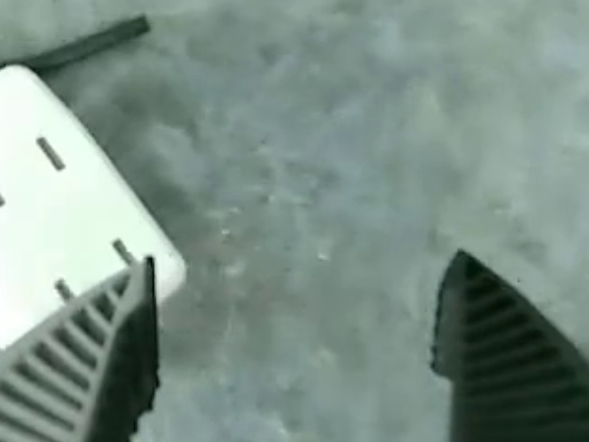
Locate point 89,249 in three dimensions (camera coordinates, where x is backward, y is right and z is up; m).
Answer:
(-0.143, -0.035, -0.005)

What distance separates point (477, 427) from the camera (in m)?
0.093

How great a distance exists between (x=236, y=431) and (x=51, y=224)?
0.055m

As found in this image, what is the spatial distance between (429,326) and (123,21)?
0.282ft

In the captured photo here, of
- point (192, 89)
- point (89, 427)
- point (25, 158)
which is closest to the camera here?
point (89, 427)

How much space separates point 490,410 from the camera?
0.096m

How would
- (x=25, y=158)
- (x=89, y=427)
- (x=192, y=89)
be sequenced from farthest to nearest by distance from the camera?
1. (x=192, y=89)
2. (x=25, y=158)
3. (x=89, y=427)

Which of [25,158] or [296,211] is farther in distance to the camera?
[296,211]

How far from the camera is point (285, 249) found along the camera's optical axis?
0.554 ft

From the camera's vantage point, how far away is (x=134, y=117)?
16.5 cm

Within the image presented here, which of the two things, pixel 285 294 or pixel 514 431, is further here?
pixel 285 294

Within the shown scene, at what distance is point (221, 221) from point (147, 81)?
0.103ft

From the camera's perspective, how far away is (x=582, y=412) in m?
0.095

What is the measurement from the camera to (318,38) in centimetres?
17.0

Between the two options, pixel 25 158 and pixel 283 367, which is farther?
pixel 283 367

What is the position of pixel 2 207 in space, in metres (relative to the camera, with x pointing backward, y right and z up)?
(-0.141, -0.049, 0.002)

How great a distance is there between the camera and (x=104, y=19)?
0.165 m

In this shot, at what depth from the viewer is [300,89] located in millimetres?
170

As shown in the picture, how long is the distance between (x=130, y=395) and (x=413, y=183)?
83mm

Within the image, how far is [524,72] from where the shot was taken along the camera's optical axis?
176mm

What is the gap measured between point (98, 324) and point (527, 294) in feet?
0.323

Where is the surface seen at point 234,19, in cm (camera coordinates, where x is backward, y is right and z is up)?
(-16.8, -1.2, 4.1)
